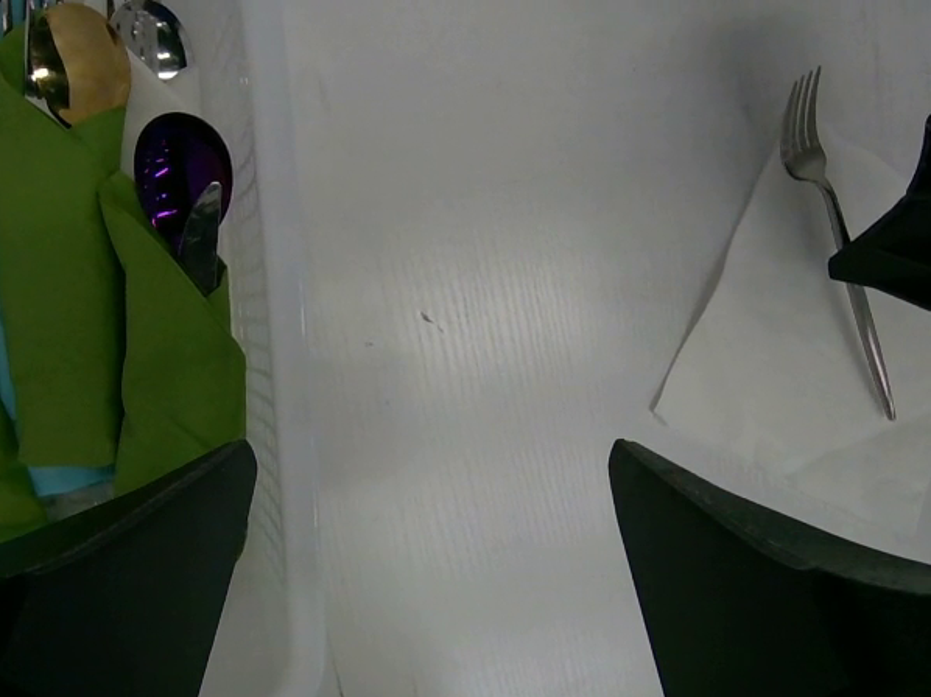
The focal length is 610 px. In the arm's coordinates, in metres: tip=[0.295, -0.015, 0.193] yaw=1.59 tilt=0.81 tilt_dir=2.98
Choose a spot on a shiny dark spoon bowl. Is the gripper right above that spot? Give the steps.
Shiny dark spoon bowl: at (181, 154)
Going straight down, the gripper lands at: (369, 385)
Offset right in the picture: about -0.080 m
Offset up in the picture: about 0.101 m
Picture right, in the arm's axes = (cos(yaw), sin(yaw)) = (cos(1.59), sin(1.59)) = (-0.019, 1.000)
Picture up, in the arm's axes = (-sin(yaw), cos(yaw)) = (-1.000, -0.019)
Move = offset right * picture right + offset up * picture up = -0.080 * (-0.019, 1.000) + 0.101 * (-1.000, -0.019) = (-0.099, -0.082) m
Goal = tip + move = (0.295, -0.015) + (-0.099, -0.082) = (0.196, -0.097) m
Length of the move = sqrt((-0.099)^2 + (-0.082)^2) = 0.129 m
Lined up (within 0.02 m)? 0.129 >= 0.02, so no
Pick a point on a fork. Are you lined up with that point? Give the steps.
Fork: at (804, 159)
Going straight down, the gripper lands at: (369, 385)
Offset right in the picture: about 0.258 m
Offset up in the picture: about 0.131 m
Picture right, in the arm's axes = (cos(yaw), sin(yaw)) = (cos(1.59), sin(1.59)) = (-0.019, 1.000)
Picture up, in the arm's axes = (-sin(yaw), cos(yaw)) = (-1.000, -0.019)
Move = offset right * picture right + offset up * picture up = 0.258 * (-0.019, 1.000) + 0.131 * (-1.000, -0.019) = (-0.136, 0.256) m
Goal = tip + move = (0.295, -0.015) + (-0.136, 0.256) = (0.159, 0.241) m
Length of the move = sqrt((-0.136)^2 + 0.256^2) = 0.290 m
Lined up (within 0.02 m)? 0.290 >= 0.02, so no
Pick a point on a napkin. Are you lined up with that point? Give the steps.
Napkin: at (769, 385)
Going straight down, the gripper lands at: (369, 385)
Offset right in the picture: about 0.246 m
Offset up in the picture: about -0.004 m
Picture right, in the arm's axes = (cos(yaw), sin(yaw)) = (cos(1.59), sin(1.59)) = (-0.019, 1.000)
Picture up, in the arm's axes = (-sin(yaw), cos(yaw)) = (-1.000, -0.019)
Move = offset right * picture right + offset up * picture up = 0.246 * (-0.019, 1.000) + (-0.004) * (-1.000, -0.019) = (-0.001, 0.246) m
Goal = tip + move = (0.295, -0.015) + (-0.001, 0.246) = (0.294, 0.231) m
Length of the move = sqrt((-0.001)^2 + 0.246^2) = 0.246 m
Lined up (within 0.02 m)? 0.246 >= 0.02, so no
